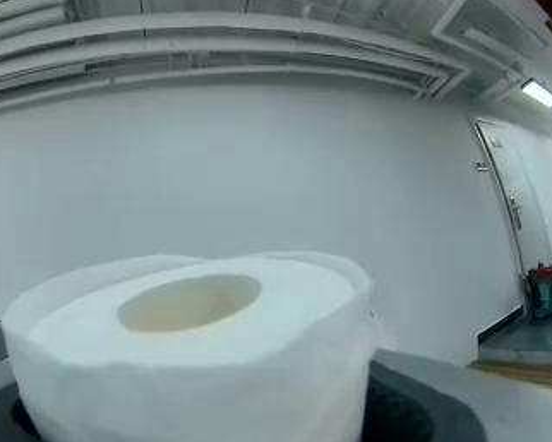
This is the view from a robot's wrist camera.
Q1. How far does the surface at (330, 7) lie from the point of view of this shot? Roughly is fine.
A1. 174 cm

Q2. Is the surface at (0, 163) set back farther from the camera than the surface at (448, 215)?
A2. no

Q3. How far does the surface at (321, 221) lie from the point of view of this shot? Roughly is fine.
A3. 174 cm

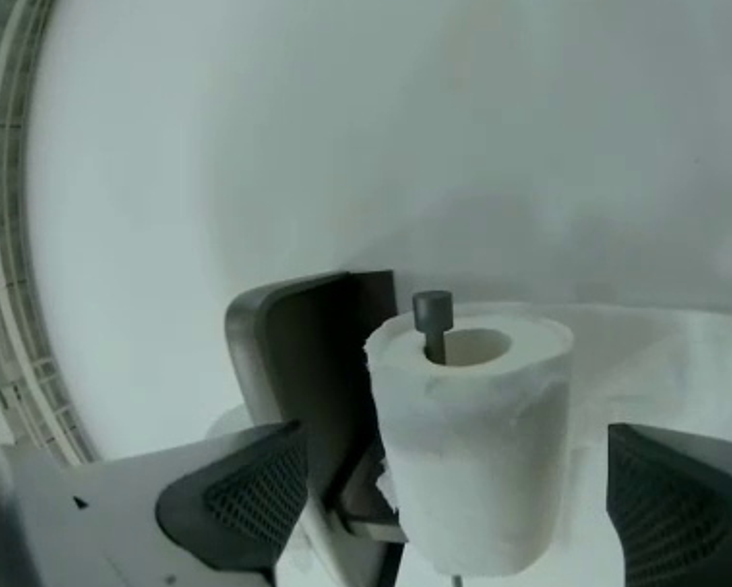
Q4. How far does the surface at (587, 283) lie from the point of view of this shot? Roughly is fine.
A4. 15 cm

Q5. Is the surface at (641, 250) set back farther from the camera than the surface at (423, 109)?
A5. no

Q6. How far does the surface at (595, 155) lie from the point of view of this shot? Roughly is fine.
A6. 14 cm

